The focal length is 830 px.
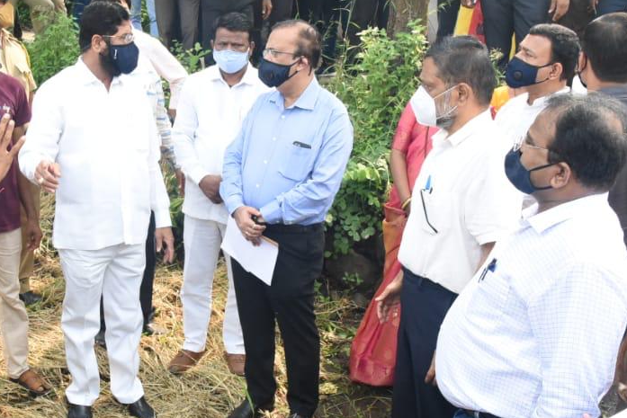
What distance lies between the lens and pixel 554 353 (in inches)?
92.9

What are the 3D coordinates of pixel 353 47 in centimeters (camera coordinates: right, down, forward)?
(33, -138, 730)

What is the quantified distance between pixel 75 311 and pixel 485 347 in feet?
7.57

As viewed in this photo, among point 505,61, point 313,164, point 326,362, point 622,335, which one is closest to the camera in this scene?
point 622,335

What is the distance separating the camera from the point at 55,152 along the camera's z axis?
157 inches

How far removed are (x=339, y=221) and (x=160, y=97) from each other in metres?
1.44

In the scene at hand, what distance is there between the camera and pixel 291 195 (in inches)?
155

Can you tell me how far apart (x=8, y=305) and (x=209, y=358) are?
124cm

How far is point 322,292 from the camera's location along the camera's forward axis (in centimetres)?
559

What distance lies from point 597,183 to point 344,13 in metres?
6.96

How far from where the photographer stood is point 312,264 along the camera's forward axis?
13.5ft

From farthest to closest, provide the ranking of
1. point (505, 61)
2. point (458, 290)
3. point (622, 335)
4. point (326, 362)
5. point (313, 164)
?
point (505, 61), point (326, 362), point (313, 164), point (458, 290), point (622, 335)

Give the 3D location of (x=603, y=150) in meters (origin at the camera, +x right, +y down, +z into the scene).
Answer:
(0.82, -0.16, 2.50)

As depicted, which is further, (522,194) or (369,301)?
(369,301)

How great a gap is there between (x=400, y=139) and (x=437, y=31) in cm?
414

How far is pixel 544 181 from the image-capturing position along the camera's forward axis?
2579 mm

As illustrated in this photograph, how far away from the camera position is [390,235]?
4.57m

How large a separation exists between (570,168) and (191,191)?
2.64 metres

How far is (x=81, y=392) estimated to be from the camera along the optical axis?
418 cm

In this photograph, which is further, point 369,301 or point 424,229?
point 369,301

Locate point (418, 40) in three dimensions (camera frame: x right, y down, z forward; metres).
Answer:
(0.72, -1.17, 5.97)

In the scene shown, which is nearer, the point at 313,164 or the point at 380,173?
the point at 313,164

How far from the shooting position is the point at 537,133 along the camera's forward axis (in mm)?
2638
